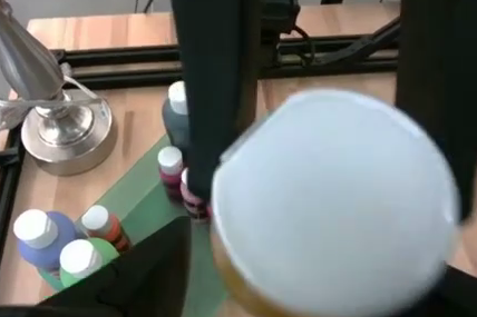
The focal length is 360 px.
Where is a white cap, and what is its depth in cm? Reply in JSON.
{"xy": [33, 226], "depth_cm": 29.2}
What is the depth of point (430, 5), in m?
0.055
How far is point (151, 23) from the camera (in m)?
0.657
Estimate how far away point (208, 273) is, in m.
0.441
